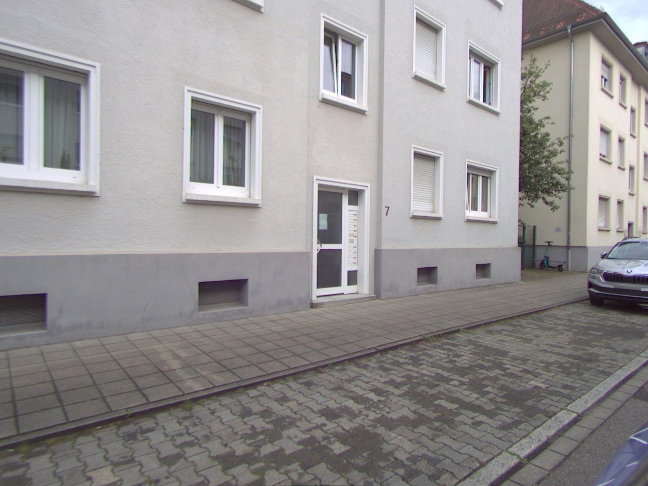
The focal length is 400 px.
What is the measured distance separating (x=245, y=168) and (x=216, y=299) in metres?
2.10

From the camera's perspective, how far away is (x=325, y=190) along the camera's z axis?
26.4 ft

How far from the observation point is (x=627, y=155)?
20.8m

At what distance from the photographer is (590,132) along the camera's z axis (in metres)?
17.1

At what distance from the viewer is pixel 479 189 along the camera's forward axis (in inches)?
459

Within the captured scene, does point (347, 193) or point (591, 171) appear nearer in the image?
point (347, 193)

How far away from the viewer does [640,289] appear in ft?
27.9

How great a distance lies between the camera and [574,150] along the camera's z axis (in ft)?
57.5

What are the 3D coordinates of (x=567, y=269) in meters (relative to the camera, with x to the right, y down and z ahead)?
(10.63, 1.11, 17.68)

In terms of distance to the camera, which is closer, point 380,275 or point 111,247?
point 111,247

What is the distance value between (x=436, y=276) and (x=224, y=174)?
19.1 feet

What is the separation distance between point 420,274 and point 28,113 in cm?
803

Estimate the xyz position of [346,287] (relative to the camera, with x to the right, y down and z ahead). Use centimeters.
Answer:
(46, 89, 838)

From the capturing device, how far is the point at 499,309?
8002mm

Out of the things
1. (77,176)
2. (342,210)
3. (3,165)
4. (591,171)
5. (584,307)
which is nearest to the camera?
(3,165)

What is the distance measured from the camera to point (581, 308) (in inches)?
351

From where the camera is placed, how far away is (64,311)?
15.7 ft

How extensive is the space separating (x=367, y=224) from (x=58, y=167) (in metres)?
5.51

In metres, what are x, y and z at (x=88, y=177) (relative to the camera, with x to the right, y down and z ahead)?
(-3.00, -0.80, 5.09)

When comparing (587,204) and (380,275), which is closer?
(380,275)

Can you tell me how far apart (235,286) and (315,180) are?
2433 millimetres

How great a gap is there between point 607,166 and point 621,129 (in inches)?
107

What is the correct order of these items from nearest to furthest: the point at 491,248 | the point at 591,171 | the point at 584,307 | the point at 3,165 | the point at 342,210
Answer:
the point at 3,165
the point at 342,210
the point at 584,307
the point at 491,248
the point at 591,171
